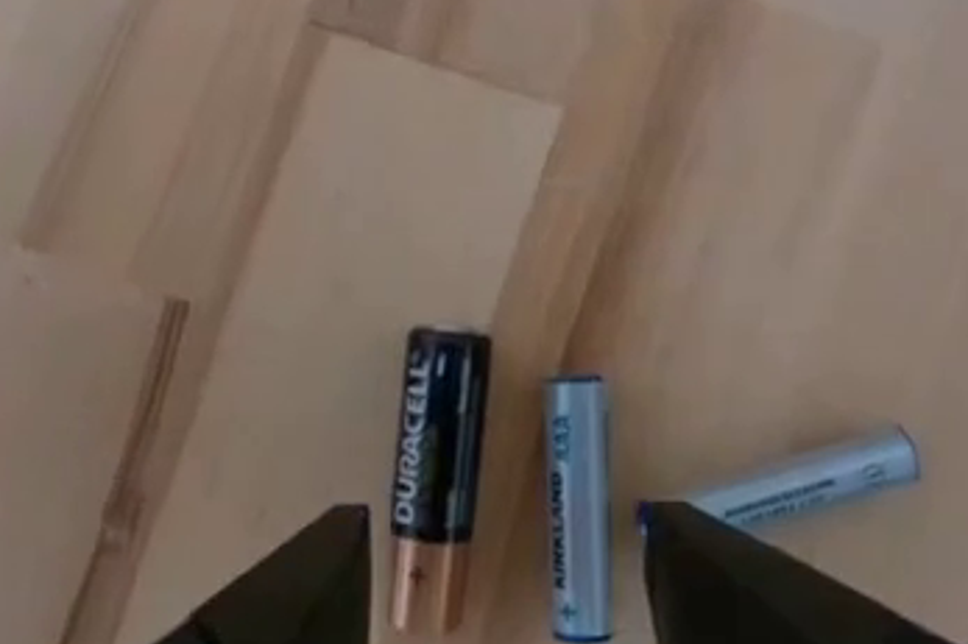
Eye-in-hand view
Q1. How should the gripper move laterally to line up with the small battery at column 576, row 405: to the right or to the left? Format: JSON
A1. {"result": "right"}

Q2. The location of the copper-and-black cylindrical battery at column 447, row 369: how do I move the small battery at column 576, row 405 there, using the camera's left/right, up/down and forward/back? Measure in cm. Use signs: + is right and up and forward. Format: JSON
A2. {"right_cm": -2.0, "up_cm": 0.6, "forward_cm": -0.2}

